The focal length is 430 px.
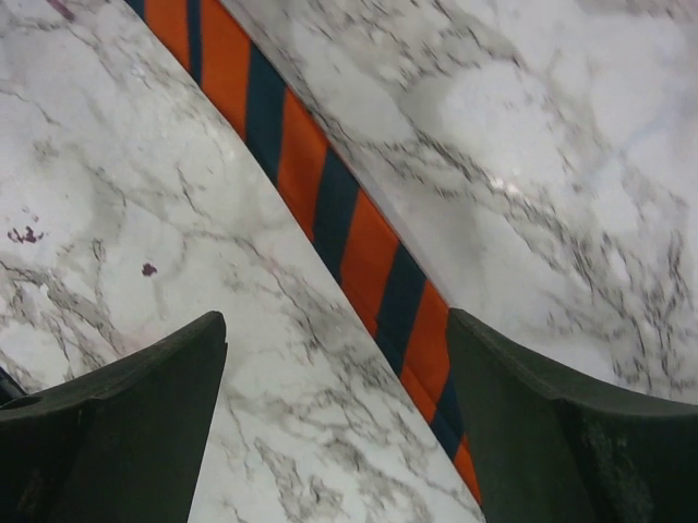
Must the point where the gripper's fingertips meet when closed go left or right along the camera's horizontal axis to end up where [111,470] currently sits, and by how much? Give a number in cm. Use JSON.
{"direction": "left", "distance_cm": 3.8}

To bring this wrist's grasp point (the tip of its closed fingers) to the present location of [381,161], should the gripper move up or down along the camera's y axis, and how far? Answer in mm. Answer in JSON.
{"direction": "up", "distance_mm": 69}

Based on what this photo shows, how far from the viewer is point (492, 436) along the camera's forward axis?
99mm

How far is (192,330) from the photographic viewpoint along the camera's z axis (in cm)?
12.3

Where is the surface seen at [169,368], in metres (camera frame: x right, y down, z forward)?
(-0.043, 0.025, 0.101)

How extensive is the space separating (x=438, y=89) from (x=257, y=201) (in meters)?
0.10

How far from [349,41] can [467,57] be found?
54 mm

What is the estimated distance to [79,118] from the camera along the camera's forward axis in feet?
0.76

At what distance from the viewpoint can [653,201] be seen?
0.19 meters

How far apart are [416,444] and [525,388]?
18.2 cm

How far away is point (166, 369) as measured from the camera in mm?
100

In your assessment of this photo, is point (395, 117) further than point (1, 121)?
No

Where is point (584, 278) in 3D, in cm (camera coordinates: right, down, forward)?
(11.2, 0.7, 20.5)

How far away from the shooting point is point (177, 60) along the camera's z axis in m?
0.21

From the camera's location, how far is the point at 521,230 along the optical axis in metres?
0.20

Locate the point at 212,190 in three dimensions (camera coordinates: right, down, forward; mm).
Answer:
(-74, -39, 227)

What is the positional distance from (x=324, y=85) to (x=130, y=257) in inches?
5.80

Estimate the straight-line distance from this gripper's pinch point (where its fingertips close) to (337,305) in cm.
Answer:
8.2

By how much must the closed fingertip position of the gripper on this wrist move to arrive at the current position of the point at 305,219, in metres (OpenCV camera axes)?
(-0.017, -0.042, 0.069)

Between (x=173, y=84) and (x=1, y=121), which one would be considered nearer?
(x=173, y=84)

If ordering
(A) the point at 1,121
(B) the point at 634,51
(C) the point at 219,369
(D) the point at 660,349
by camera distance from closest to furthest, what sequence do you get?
(C) the point at 219,369
(B) the point at 634,51
(D) the point at 660,349
(A) the point at 1,121

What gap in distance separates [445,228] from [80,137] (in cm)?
20.3

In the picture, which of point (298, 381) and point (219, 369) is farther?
point (298, 381)

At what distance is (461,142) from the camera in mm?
199

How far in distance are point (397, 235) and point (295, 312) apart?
0.234 feet

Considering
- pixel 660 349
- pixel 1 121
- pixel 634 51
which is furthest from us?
pixel 1 121

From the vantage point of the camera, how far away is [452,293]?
0.22 m
